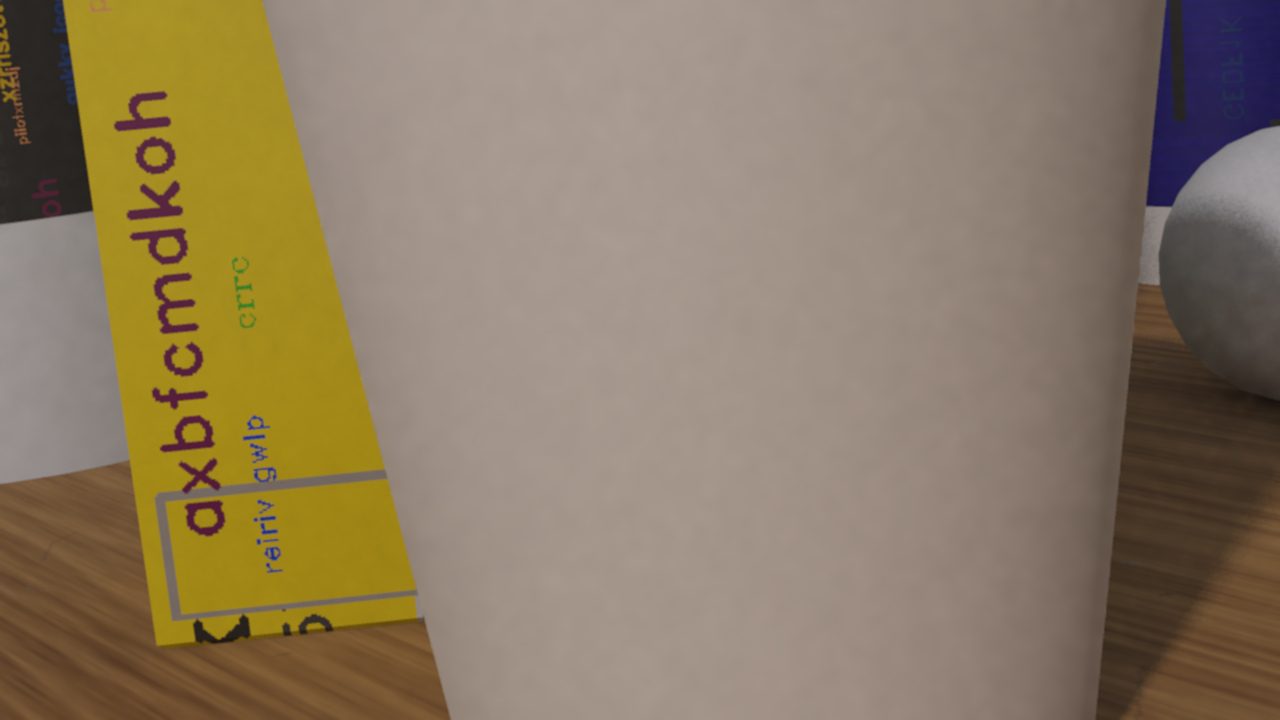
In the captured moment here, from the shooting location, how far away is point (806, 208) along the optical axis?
150mm

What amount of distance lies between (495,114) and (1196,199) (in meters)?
0.168

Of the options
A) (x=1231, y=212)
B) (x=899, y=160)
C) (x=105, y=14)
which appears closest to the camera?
(x=899, y=160)

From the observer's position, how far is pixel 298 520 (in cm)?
23.8

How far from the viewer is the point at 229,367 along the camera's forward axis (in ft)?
0.767

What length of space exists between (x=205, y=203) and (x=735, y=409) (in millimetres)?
95

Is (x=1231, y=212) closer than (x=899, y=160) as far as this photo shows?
No

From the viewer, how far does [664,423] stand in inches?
6.14

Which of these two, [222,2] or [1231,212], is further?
[1231,212]

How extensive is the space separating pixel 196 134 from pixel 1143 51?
0.355 ft

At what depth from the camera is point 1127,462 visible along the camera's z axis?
0.281 metres

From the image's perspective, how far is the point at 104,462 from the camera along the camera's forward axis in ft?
1.085

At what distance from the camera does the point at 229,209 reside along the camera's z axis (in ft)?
0.755

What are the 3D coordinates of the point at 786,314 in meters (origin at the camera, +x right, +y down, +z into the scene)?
(0.011, -0.003, 0.152)

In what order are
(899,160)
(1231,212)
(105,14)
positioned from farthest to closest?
1. (1231,212)
2. (105,14)
3. (899,160)

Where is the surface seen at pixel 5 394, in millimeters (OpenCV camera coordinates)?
(-98, 5, 323)

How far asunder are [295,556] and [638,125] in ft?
0.347

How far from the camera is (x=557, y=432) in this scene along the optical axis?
0.159 metres

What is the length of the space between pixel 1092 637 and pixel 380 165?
0.239 ft

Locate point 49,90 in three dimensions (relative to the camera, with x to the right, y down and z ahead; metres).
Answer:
(-0.090, -0.041, 0.318)

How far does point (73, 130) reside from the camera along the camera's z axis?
321 millimetres

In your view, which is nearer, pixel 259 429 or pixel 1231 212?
pixel 259 429
